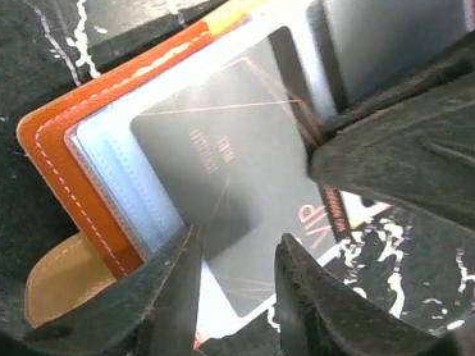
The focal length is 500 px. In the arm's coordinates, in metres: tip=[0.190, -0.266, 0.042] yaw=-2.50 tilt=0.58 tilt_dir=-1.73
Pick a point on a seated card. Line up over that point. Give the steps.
Seated card: pixel (405, 9)
Spot straight below the gripper: (220, 222)
Gap right in the image ≈ 0.065 m
Gap up in the image ≈ 0.061 m
Image right, in the arm's axes = (cos(yaw), sin(yaw)) = (cos(-2.50), sin(-2.50)) = (-0.801, -0.598)
Image up, in the arm's axes = (-sin(yaw), cos(yaw)) = (0.598, -0.801)
Move = gap right × image right + gap up × image up = 0.065 × (-0.801, -0.598) + 0.061 × (0.598, -0.801) = (-0.016, -0.088) m
New position = tip + move = (0.190, -0.266) + (-0.016, -0.088) = (0.174, -0.354) m
Length of the move = √((-0.016)² + (-0.088)²) = 0.089 m
Lined up already (within 0.02 m)? 0.089 ≥ 0.02, so no
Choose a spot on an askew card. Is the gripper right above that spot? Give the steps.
Askew card: pixel (219, 156)
Spot straight below the gripper: (220, 222)
Gap right in the image ≈ 0.001 m
Gap up in the image ≈ 0.023 m
Image right, in the arm's axes = (cos(yaw), sin(yaw)) = (cos(-2.50), sin(-2.50)) = (-0.801, -0.598)
Image up, in the arm's axes = (-sin(yaw), cos(yaw)) = (0.598, -0.801)
Move = gap right × image right + gap up × image up = 0.001 × (-0.801, -0.598) + 0.023 × (0.598, -0.801) = (0.013, -0.019) m
New position = tip + move = (0.190, -0.266) + (0.013, -0.019) = (0.203, -0.285) m
Length of the move = √(0.013² + (-0.019)²) = 0.023 m
Lined up (within 0.02 m)? 0.023 ≥ 0.02, so no
